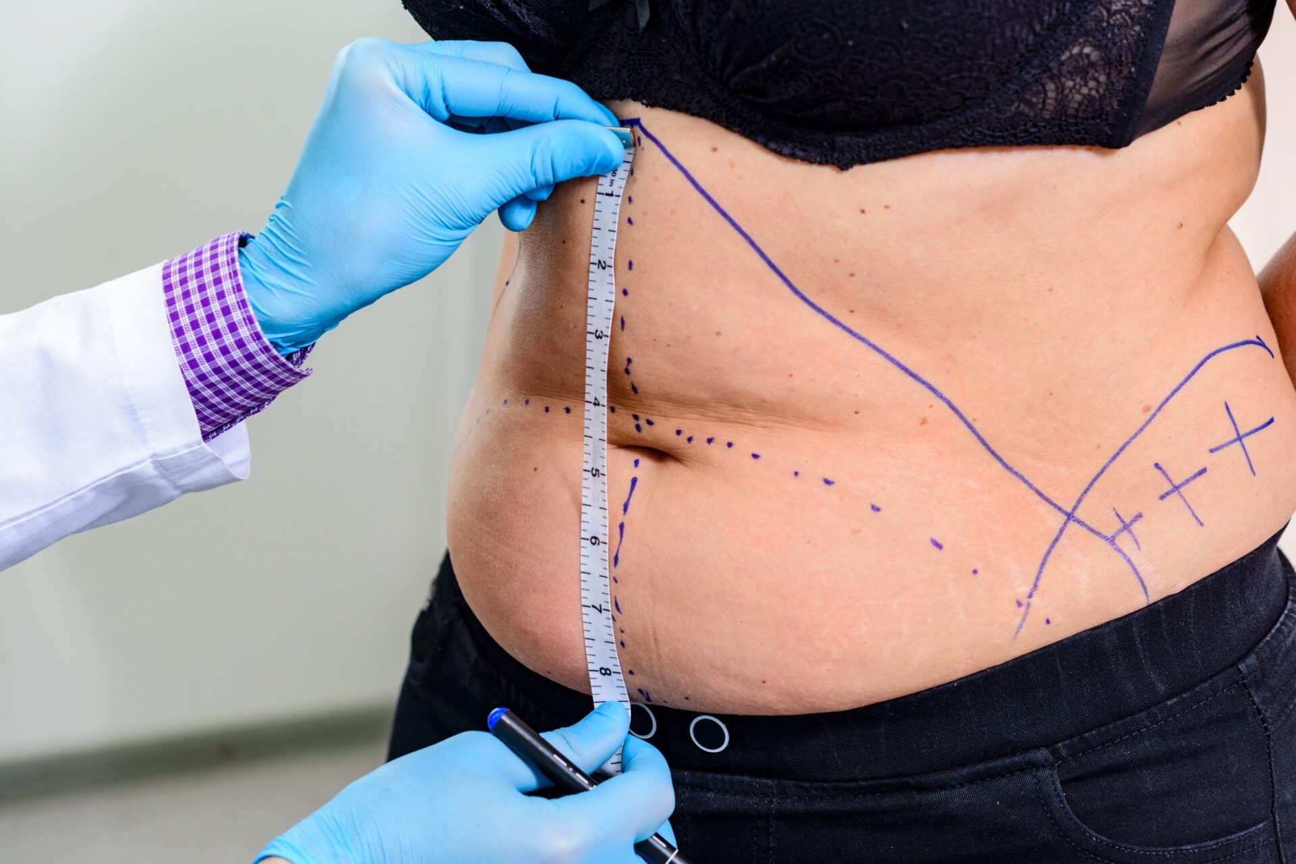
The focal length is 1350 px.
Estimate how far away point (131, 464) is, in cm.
51.1
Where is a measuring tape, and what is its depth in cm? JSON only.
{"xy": [597, 451], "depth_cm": 51.2}
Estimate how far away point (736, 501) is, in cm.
49.1
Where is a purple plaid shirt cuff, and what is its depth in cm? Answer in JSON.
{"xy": [222, 338], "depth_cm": 50.2}
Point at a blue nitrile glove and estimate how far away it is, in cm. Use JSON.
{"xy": [412, 174], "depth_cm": 50.2}
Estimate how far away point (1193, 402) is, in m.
0.49
